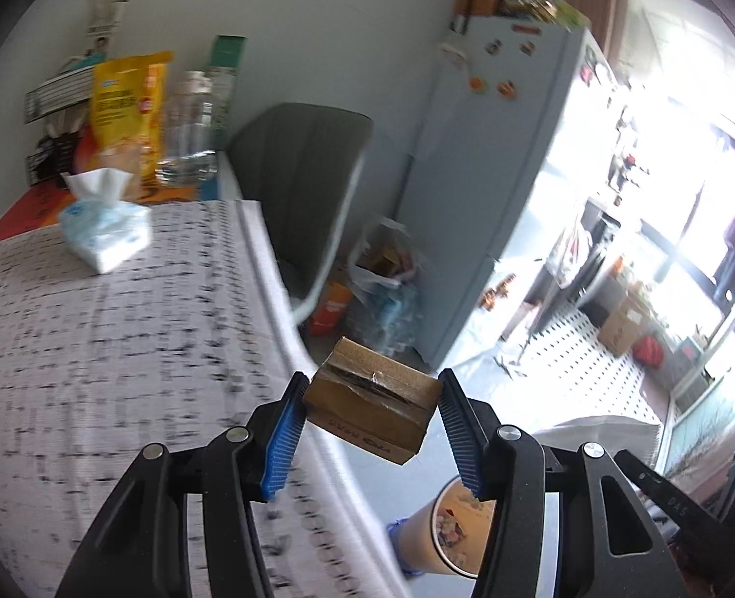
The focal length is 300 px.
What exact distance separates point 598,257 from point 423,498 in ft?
5.338

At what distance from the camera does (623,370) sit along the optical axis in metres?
1.664

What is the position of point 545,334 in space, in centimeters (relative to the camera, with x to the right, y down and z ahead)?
(118.6, 23.7, 173.7)

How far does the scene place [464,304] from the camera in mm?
1057

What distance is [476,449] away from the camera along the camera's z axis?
0.233ft

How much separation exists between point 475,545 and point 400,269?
3.209 ft

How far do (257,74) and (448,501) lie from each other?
51.64 inches

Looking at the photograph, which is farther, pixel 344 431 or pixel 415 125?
pixel 415 125

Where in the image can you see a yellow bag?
[123,116]

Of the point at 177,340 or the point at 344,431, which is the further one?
the point at 177,340

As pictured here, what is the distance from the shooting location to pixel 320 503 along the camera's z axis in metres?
0.159

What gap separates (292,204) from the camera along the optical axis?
2.619 feet

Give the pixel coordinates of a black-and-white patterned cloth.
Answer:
(103, 355)

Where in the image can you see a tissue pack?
(103, 228)

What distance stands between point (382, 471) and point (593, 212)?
1.575 meters

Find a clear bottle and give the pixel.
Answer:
[186,125]

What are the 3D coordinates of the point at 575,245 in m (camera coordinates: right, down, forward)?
(1.044, -0.274, 1.227)

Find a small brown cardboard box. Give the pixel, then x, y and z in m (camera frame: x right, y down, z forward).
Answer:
[372,408], at (0.002, 0.038, 0.101)

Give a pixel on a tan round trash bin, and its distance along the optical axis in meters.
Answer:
[449,540], 0.553 meters

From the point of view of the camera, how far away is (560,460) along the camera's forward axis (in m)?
0.063

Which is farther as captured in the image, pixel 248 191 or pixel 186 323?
pixel 248 191

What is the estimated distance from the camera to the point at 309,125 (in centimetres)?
75.0

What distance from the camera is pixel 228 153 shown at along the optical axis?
2.573 feet
